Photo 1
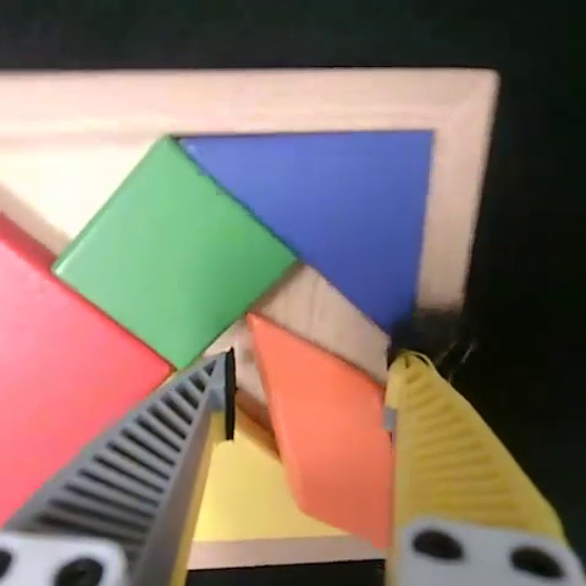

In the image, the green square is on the left.
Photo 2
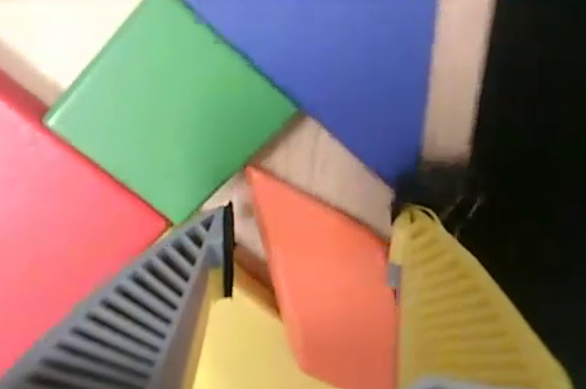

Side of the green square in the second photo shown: left.
